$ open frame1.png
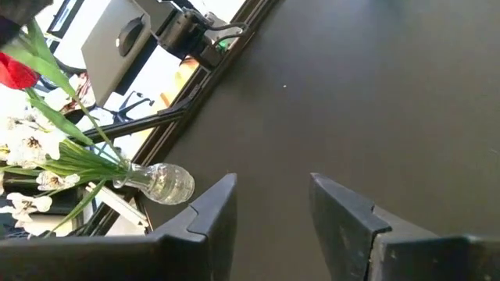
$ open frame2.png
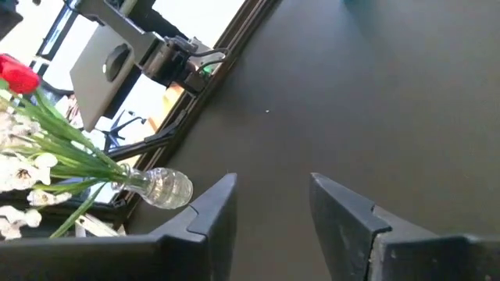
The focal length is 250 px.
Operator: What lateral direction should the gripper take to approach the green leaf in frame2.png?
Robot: Left.
